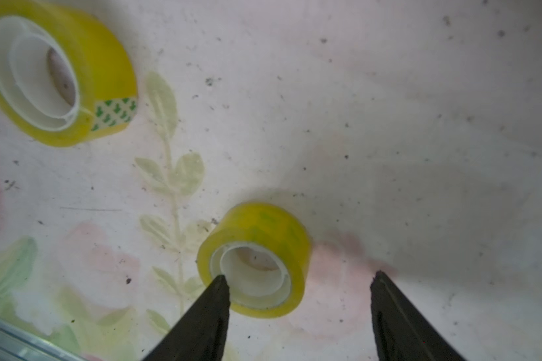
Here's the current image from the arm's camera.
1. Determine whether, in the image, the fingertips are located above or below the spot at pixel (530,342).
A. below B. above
B.
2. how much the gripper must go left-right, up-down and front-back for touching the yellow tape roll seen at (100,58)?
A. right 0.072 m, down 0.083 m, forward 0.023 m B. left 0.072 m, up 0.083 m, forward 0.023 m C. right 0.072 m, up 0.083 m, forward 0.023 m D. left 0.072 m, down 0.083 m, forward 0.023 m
B.
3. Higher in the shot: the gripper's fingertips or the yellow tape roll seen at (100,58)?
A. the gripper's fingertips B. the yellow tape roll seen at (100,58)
B.
